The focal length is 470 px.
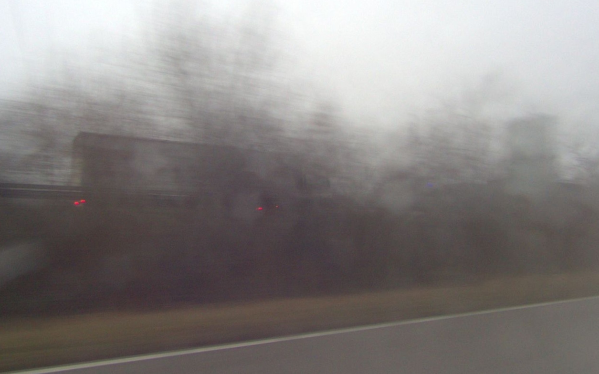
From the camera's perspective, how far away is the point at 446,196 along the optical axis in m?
15.9

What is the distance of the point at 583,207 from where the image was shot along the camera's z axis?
872 inches

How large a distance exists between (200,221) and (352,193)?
4756mm

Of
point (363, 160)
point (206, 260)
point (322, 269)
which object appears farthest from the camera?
point (363, 160)

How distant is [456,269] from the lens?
44.2 ft

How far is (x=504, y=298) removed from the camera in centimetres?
935

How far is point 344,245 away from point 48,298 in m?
8.28

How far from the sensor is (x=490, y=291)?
10.4 m

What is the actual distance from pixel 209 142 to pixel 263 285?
13.1 ft

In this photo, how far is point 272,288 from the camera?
10.9m

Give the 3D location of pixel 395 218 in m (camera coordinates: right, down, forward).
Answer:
(2.91, 0.93, 14.74)

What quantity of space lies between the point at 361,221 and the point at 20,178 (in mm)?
9187

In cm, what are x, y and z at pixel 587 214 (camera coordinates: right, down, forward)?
(1239, 121, 2171)

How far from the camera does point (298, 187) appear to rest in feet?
44.6

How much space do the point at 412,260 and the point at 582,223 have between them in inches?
353

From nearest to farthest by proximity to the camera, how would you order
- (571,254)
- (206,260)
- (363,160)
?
(206,260) → (363,160) → (571,254)

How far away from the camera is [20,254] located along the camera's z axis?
8254mm

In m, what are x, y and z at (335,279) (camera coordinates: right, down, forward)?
(0.96, 2.41, 12.70)

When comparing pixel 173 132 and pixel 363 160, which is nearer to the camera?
pixel 173 132

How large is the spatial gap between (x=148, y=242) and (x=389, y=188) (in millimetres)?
7448

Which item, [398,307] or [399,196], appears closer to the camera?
[398,307]

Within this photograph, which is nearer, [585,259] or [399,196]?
[399,196]

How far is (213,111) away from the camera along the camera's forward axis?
438 inches
